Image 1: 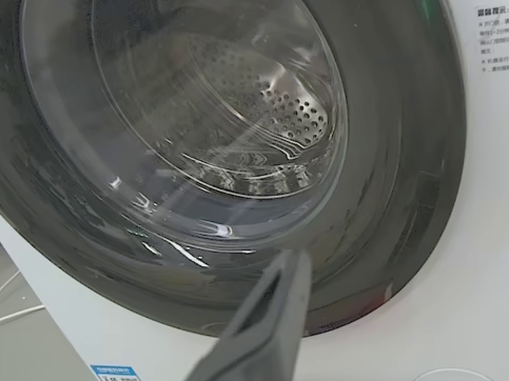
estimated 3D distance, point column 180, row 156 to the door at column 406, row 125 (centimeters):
30
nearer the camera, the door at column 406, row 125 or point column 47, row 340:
door at column 406, row 125
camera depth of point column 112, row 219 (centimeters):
59
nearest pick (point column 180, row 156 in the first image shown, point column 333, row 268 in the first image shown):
point column 333, row 268 in the first image shown
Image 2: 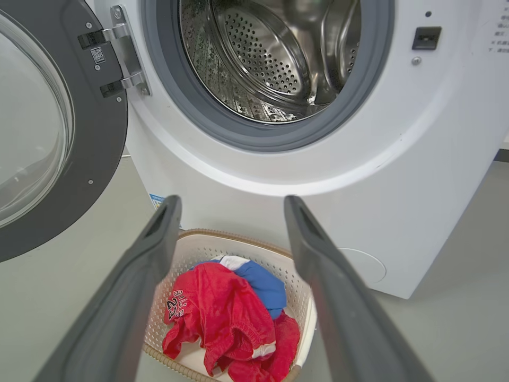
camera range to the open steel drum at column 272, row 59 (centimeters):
72
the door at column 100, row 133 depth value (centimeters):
40
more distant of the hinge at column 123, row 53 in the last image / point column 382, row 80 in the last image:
hinge at column 123, row 53 in the last image
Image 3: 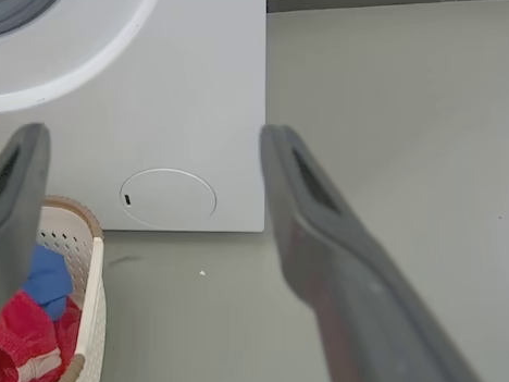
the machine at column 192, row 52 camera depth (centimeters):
49
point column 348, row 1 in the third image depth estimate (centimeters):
110
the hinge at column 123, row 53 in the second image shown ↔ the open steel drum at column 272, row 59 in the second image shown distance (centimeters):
43
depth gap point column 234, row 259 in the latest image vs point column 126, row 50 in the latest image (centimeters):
22
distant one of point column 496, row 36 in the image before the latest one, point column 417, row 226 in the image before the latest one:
point column 417, row 226 in the image before the latest one
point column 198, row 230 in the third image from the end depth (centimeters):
59
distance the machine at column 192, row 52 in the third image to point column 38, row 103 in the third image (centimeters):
17
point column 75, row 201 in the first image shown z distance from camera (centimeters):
59
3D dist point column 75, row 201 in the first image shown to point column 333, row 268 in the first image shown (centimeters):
28
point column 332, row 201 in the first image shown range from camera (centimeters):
47
